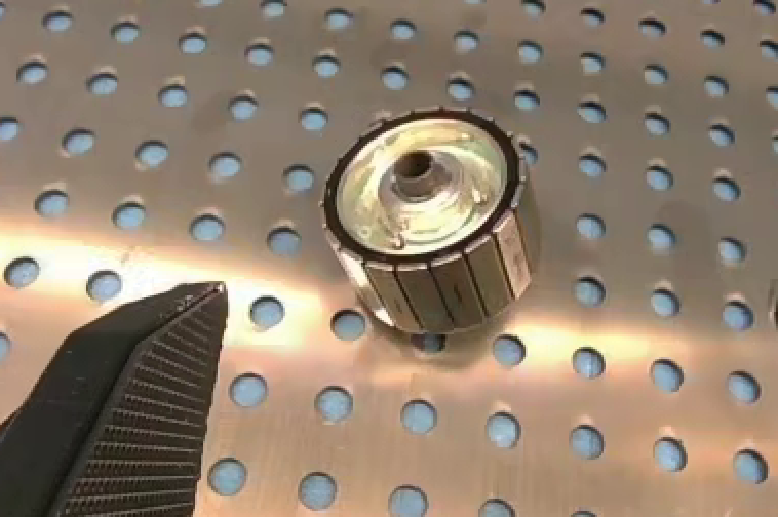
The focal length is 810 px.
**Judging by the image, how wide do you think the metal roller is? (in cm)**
3.8cm

